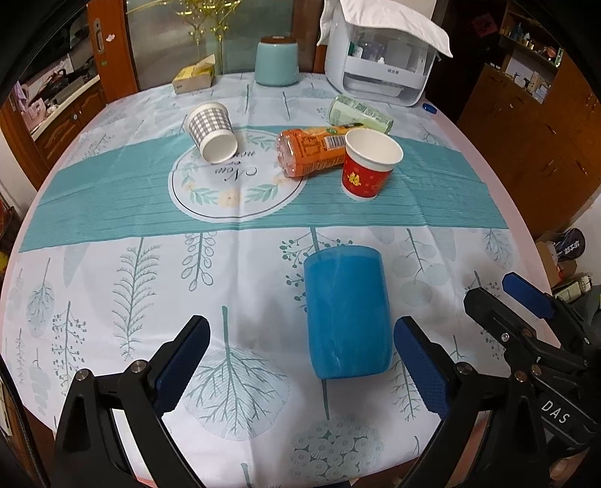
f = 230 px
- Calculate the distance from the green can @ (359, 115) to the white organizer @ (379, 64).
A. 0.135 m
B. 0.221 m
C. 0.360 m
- B
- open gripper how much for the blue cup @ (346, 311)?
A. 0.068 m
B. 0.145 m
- A
